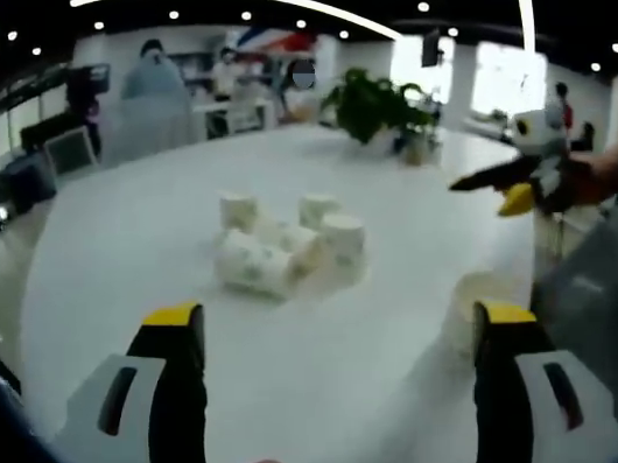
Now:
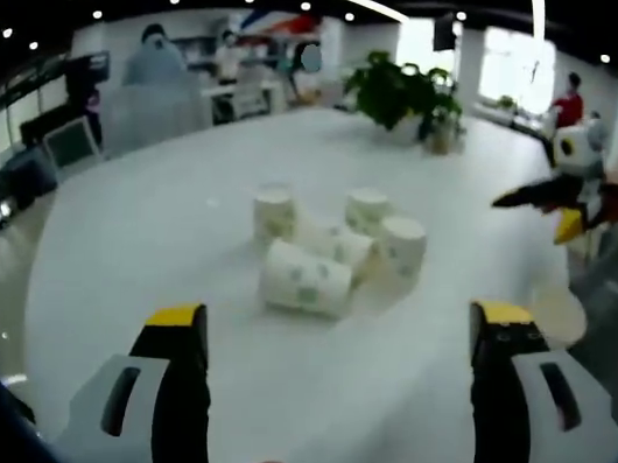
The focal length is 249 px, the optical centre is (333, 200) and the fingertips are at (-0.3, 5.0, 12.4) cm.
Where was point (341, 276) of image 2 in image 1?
[281, 260]
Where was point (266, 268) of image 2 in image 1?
[223, 252]
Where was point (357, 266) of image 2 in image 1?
[299, 255]
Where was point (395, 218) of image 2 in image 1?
[339, 215]
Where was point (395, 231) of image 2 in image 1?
[331, 223]
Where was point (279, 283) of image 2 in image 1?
[231, 264]
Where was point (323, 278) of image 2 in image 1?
[266, 260]
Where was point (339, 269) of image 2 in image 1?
[282, 255]
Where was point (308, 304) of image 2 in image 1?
[254, 283]
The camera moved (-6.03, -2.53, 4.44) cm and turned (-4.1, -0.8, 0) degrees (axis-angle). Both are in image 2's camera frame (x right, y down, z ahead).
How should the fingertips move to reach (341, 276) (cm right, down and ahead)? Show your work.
In image 1: (281, 260)
Lens distortion: small
Without the rotation = (281, 260) rotated by (4.1, 0.8, 0) degrees = (285, 241)
Shift in x = 285 - 341 = -56 px
Pixels from centre = 285 - 333 = -48 px
Depth = (focal length * move right - pixels from centre * move ahead) / shift = (249 * (-6.03) - (-48) * 4.44) / (-56) = (-1501.47 - (-213.12)) / (-56) = -1288.35 / (-56) = 23.0 cm
Right of the camera ≈ 0.7 cm
Down from the camera ≈ 7.3 cm
Offset = (right, down, depth) - fingertips = (0.7, 7.3, 23.0) - (-0.3, 5.0, 12.4) = (1.0, 2.3, 10.6) cm
Is that point where the fingertips would close? no
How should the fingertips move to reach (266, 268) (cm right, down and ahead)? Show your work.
In image 1: (223, 252)
Lens distortion: too large to triangulate
Depth by eye ≈ 22.1 cm
Right of the camera ≈ -6.3 cm
Down from the camera ≈ 6.4 cm
Offset = (right, down, depth) - fingertips = (-6.3, 6.4, 22.1) - (-0.3, 5.0, 12.4) = (-6.0, 1.4, 9.7) cm
Is that point where the fingertips would close? no
